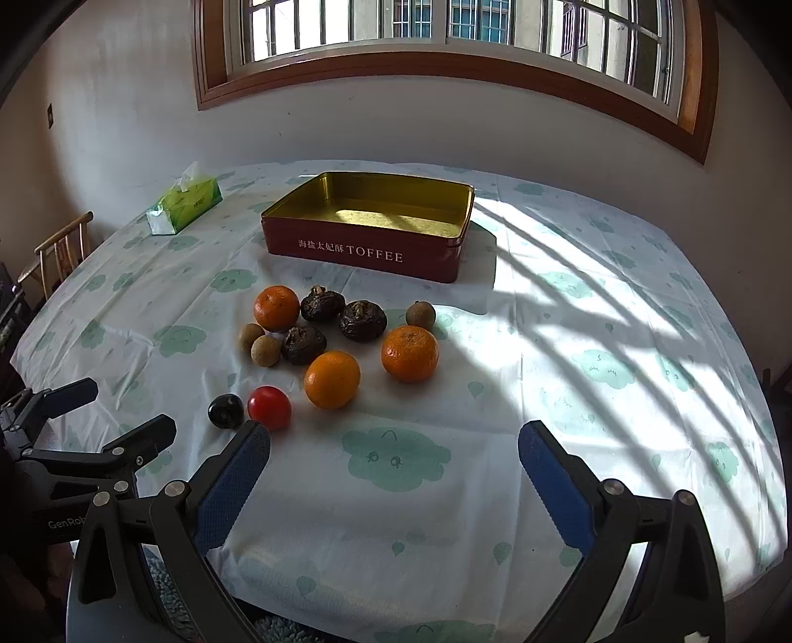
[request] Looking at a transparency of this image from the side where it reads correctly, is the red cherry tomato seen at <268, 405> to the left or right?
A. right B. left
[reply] B
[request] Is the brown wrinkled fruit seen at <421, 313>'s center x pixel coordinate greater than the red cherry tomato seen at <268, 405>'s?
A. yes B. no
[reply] A
